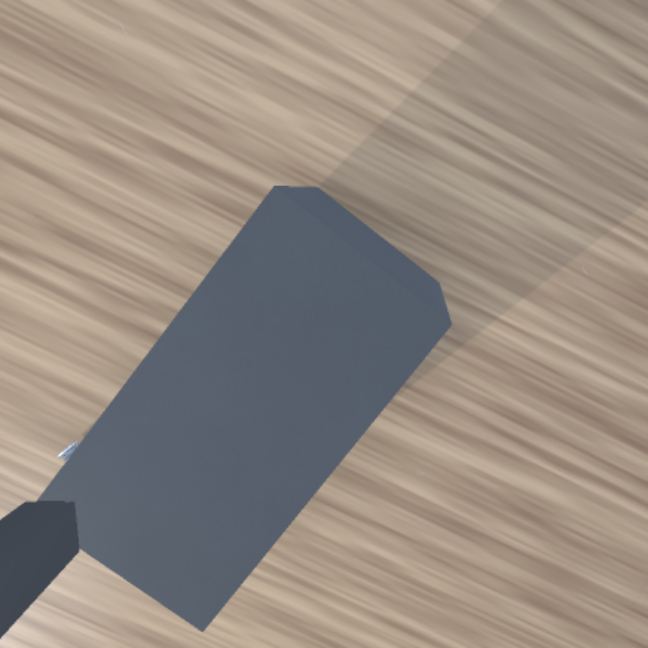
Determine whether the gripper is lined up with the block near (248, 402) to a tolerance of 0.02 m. No
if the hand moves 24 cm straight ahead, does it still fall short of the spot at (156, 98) No
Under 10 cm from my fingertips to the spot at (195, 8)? No
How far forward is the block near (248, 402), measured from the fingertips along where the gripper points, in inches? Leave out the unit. 1.9
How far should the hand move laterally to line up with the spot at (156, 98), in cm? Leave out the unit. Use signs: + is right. -7.9
